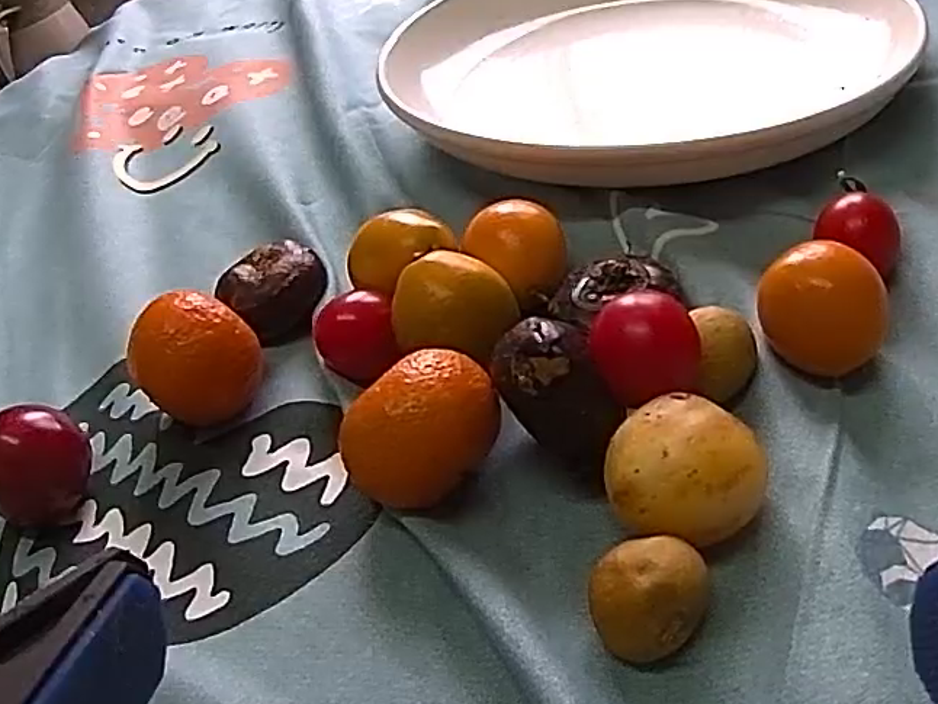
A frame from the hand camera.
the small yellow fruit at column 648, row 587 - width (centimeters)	2.6
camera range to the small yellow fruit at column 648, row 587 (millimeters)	184
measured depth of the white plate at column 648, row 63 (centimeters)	42.4
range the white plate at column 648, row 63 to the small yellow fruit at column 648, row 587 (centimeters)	30.1
